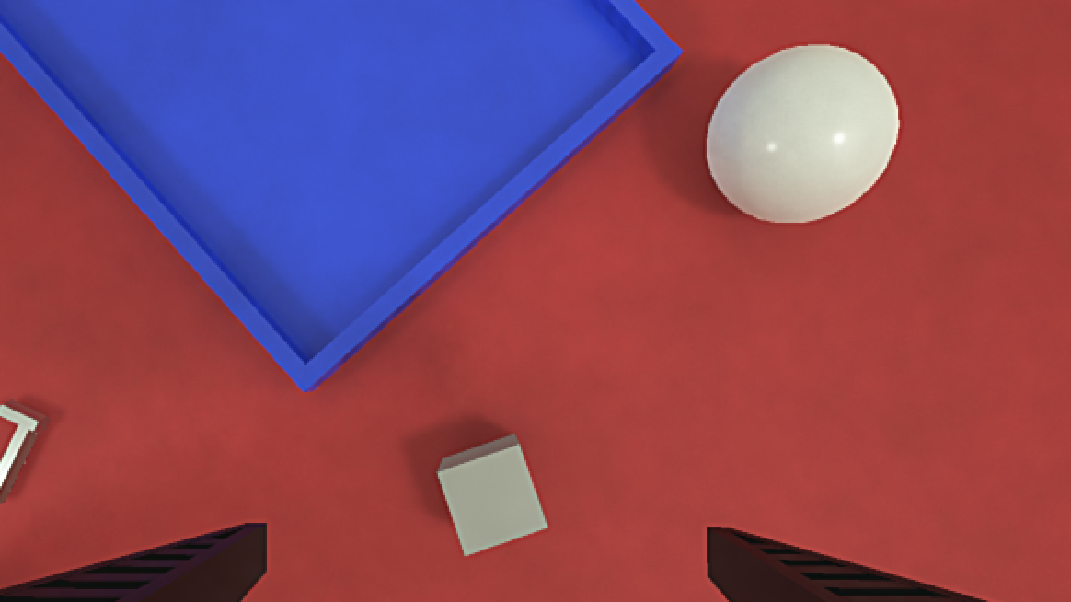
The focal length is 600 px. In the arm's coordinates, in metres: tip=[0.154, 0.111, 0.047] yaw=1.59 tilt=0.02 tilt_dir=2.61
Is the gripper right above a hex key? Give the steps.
Hex key: pixel (15, 450)
Where the gripper would land: (484, 477)
Offset right in the image ≈ -0.197 m
Offset up in the image ≈ 0.005 m
Image right, in the arm's axes = (cos(yaw), sin(yaw)) = (cos(1.59), sin(1.59)) = (-0.019, 1.000)
Image up, in the arm's axes = (-sin(yaw), cos(yaw)) = (-1.000, -0.019)
Move = offset right * image right + offset up * image up = -0.197 * (-0.019, 1.000) + 0.005 * (-1.000, -0.019) = (-0.001, -0.197) m
Target = tip + move = (0.154, 0.111) + (-0.001, -0.197) = (0.153, -0.086) m
Length of the move = sqrt((-0.001)^2 + (-0.197)^2) = 0.197 m
Lined up (within 0.02 m)? 0.197 >= 0.02, so no
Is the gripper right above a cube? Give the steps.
Cube: pixel (490, 494)
Where the gripper would land: (484, 477)
Offset right in the image ≈ 0.002 m
Offset up in the image ≈ -0.006 m
Image right, in the arm's axes = (cos(yaw), sin(yaw)) = (cos(1.59), sin(1.59)) = (-0.019, 1.000)
Image up, in the arm's axes = (-sin(yaw), cos(yaw)) = (-1.000, -0.019)
Move = offset right * image right + offset up * image up = 0.002 * (-0.019, 1.000) + (-0.006) * (-1.000, -0.019) = (0.006, 0.002) m
Target = tip + move = (0.154, 0.111) + (0.006, 0.002) = (0.160, 0.113) m
Length of the move = sqrt(0.006^2 + 0.002^2) = 0.006 m
Lined up (within 0.02 m)? 0.006 < 0.02, so yes
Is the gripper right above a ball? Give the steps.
Ball: pixel (803, 133)
Where the gripper would land: (484, 477)
Offset right in the image ≈ 0.107 m
Offset up in the image ≈ 0.123 m
Image right, in the arm's axes = (cos(yaw), sin(yaw)) = (cos(1.59), sin(1.59)) = (-0.019, 1.000)
Image up, in the arm's axes = (-sin(yaw), cos(yaw)) = (-1.000, -0.019)
Move = offset right * image right + offset up * image up = 0.107 * (-0.019, 1.000) + 0.123 * (-1.000, -0.019) = (-0.125, 0.105) m
Target = tip + move = (0.154, 0.111) + (-0.125, 0.105) = (0.029, 0.216) m
Length of the move = sqrt((-0.125)^2 + 0.105^2) = 0.163 m
Lined up (within 0.02 m)? 0.163 >= 0.02, so no
